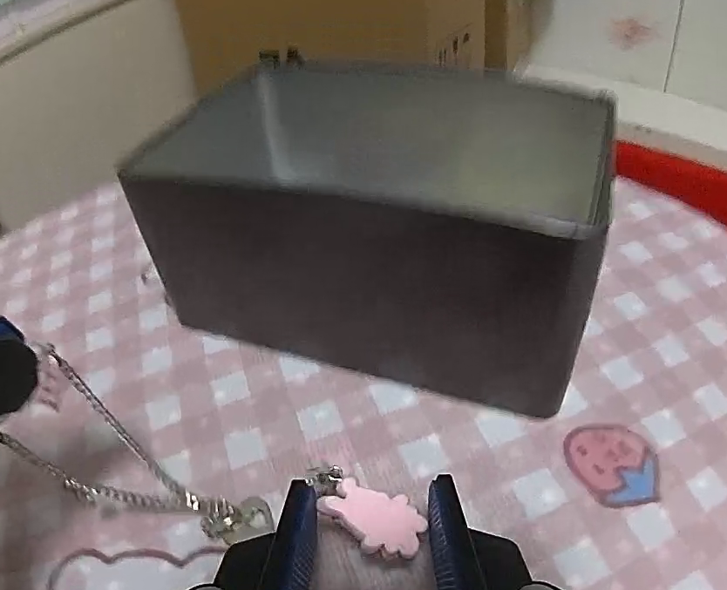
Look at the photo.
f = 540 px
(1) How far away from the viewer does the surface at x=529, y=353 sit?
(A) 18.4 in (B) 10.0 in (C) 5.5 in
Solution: C
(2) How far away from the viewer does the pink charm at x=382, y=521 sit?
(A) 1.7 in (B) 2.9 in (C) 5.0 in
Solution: C
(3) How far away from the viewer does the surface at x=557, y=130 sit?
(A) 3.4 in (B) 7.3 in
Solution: B
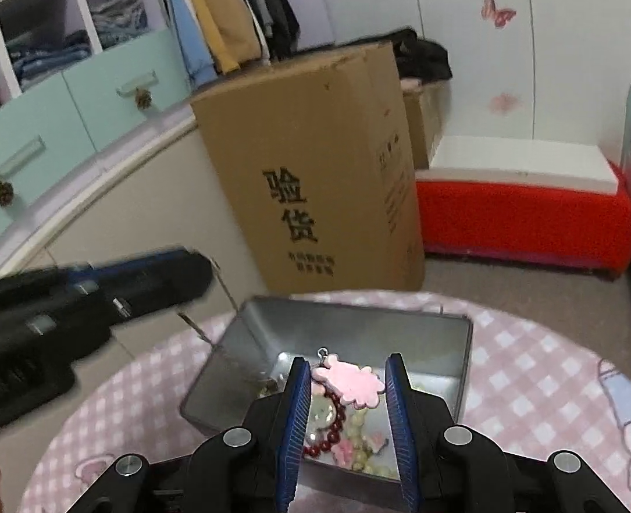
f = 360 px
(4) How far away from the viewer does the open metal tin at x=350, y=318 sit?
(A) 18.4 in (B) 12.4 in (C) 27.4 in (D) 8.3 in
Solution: D
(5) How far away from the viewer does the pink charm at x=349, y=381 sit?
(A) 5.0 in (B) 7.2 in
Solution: A
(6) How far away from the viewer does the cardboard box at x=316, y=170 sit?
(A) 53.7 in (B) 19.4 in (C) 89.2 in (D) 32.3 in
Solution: D
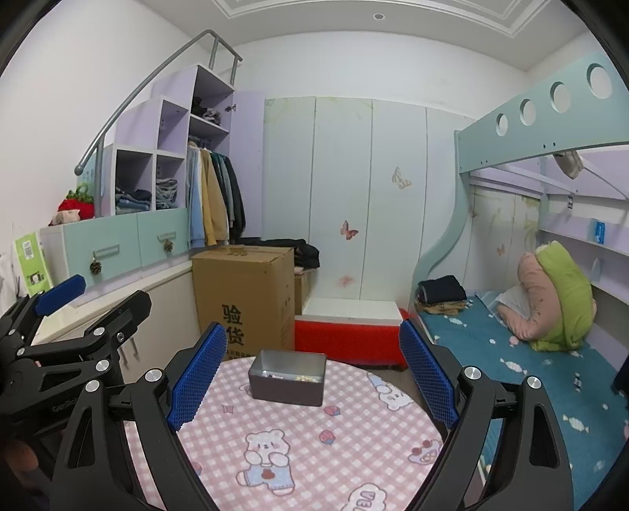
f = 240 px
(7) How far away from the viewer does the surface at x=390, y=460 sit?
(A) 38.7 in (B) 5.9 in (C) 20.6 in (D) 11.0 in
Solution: D
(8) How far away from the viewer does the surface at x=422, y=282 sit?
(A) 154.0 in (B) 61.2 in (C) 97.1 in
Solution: B
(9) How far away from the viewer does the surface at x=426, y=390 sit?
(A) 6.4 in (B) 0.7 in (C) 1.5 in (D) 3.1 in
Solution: D
